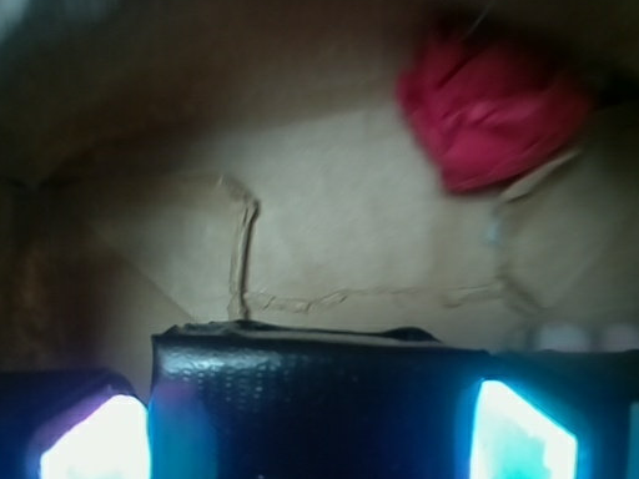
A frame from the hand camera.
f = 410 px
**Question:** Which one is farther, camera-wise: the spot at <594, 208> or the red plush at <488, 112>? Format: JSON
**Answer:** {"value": "spot at <594, 208>"}

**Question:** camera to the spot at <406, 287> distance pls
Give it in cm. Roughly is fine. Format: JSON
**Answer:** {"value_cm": 17}

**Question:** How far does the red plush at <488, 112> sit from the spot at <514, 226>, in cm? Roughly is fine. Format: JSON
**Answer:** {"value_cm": 5}

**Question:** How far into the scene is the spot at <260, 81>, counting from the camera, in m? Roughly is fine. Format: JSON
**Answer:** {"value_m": 0.17}

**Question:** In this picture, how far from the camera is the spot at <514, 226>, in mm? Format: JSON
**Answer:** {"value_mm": 161}

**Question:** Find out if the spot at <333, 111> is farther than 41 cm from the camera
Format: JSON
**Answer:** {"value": false}

